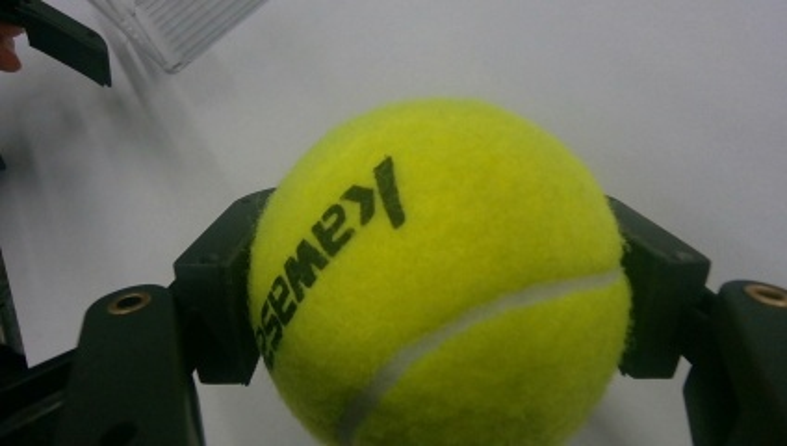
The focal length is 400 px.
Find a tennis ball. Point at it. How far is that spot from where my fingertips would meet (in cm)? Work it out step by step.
Where the fingertips would meet: pixel (424, 253), depth ≈ 11.2 cm
Tennis ball: pixel (438, 285), depth ≈ 5.4 cm
Forward = object depth − fingertip depth = 5.4 − 11.2 = -5.8 cm
Right of the fingertips ≈ -0.3 cm
Down from the fingertips ≈ 0.0 cm
Straight-line distance = √(forward² + right² + down²) = √((-5.8)² + (-0.3)² + 0.0²) = 5.8 cm
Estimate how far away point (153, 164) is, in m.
0.230
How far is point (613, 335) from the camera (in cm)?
6.3
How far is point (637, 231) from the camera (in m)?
0.080
